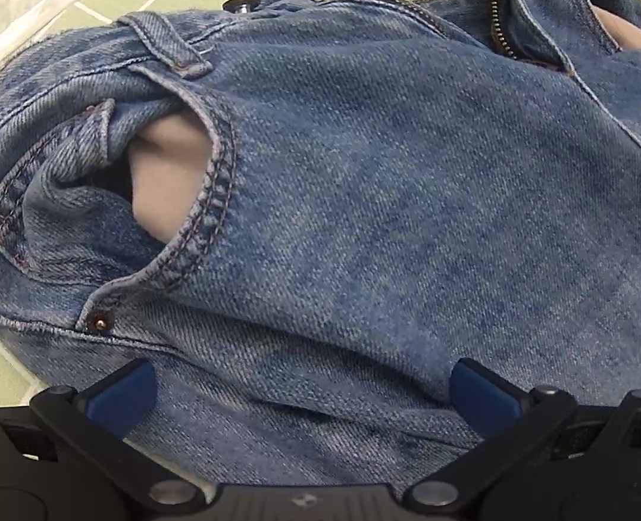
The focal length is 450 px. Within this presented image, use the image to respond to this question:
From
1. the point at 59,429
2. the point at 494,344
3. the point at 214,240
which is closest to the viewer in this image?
the point at 59,429

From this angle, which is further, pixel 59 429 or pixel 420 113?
pixel 420 113

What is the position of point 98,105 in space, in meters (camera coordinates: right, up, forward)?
(-0.069, 0.048, 0.120)

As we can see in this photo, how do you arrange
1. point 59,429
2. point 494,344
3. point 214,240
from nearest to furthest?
point 59,429 < point 214,240 < point 494,344

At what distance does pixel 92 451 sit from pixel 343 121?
11.4cm

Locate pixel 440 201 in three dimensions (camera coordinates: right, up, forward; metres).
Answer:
(0.038, 0.019, 0.137)

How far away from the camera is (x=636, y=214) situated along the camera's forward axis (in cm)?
14.0

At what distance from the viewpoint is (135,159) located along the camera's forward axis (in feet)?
0.41

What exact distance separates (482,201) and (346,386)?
0.07 meters

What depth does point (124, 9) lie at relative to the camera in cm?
17.2

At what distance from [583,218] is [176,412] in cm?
15.7

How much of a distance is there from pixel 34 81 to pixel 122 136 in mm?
40

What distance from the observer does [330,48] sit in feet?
0.44

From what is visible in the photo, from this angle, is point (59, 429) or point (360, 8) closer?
point (59, 429)

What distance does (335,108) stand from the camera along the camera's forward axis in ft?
0.44

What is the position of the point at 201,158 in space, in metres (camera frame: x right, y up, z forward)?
(-0.034, 0.029, 0.122)

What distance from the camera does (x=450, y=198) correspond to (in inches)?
5.44

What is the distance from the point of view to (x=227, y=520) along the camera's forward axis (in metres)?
0.05

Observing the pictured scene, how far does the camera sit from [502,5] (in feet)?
0.51

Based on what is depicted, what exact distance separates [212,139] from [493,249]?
0.310ft

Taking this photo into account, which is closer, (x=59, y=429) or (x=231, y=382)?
(x=59, y=429)

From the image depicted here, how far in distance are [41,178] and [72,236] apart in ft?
0.07

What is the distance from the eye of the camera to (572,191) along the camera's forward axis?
0.14 meters
